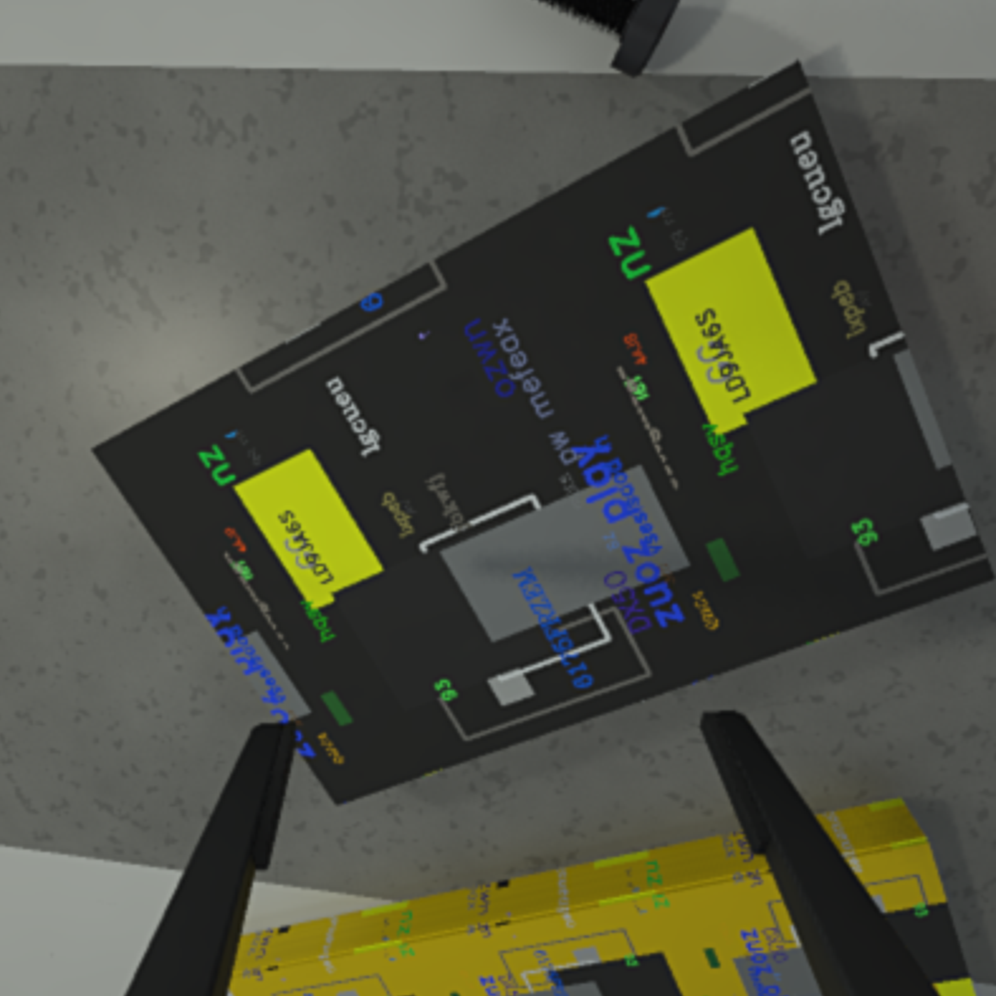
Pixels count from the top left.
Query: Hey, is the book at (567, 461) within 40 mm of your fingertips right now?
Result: no
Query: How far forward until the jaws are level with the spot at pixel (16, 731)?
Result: Around 7.0 cm to go.
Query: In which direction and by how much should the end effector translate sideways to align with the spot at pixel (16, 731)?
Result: That's 15.8 cm to the left.
